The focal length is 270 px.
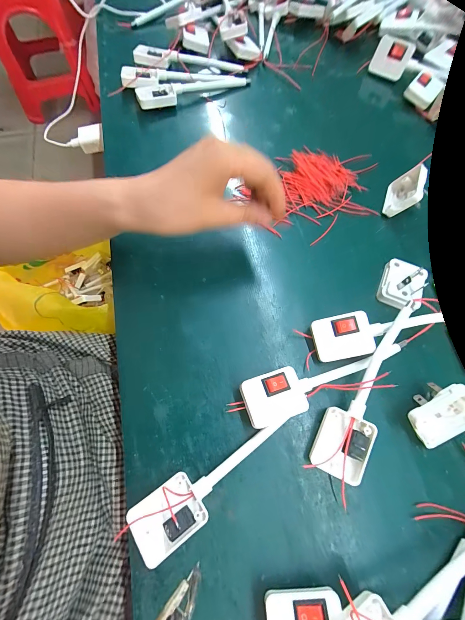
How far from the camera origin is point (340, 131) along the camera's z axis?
20.29 inches

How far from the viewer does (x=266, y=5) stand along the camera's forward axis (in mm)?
467

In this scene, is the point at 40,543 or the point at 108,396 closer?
the point at 40,543

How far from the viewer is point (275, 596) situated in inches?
6.69

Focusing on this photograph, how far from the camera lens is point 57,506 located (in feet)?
0.757

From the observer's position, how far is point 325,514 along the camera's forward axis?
20.1 centimetres

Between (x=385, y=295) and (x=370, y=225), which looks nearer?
(x=385, y=295)

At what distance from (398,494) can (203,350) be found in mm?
192

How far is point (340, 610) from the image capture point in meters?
0.163

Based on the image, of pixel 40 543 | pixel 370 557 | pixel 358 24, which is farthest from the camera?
pixel 358 24

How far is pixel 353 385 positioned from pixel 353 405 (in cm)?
1.5

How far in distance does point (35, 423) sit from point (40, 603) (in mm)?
145

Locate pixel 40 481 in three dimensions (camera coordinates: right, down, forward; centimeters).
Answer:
(-16.7, 15.0, 22.6)

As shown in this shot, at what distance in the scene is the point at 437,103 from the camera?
0.372m

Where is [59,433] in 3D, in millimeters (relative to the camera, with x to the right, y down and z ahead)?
(-173, 125, 263)

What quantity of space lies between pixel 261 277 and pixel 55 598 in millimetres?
343

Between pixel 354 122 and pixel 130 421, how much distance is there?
56.7 centimetres

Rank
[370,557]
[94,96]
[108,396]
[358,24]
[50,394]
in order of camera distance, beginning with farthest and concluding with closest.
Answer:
[94,96] > [358,24] > [108,396] > [50,394] > [370,557]

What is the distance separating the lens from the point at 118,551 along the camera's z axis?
0.263m

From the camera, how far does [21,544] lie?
20.3cm

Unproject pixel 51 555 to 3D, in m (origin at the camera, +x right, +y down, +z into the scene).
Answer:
(-0.158, 0.214, 0.224)

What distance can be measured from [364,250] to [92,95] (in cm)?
144.1

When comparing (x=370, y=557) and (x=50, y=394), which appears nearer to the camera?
(x=370, y=557)
